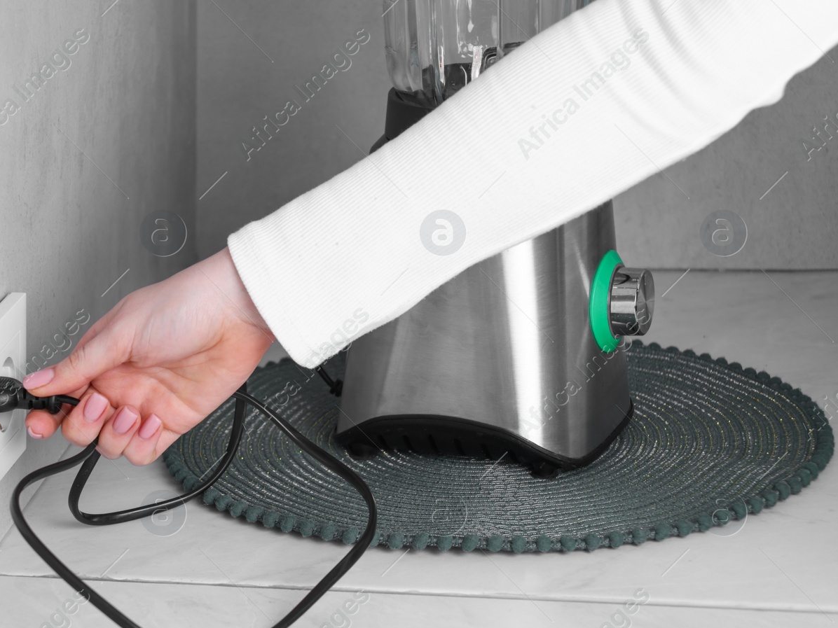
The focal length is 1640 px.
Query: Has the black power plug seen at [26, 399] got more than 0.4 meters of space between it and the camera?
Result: Yes.
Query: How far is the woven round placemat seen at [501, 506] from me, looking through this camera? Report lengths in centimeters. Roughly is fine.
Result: 94 centimeters.
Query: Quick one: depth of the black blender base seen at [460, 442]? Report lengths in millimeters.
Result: 989 millimeters.
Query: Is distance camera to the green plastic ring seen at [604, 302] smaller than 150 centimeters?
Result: Yes.
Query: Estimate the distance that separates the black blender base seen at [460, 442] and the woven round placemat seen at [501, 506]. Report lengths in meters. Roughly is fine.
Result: 0.07 meters.
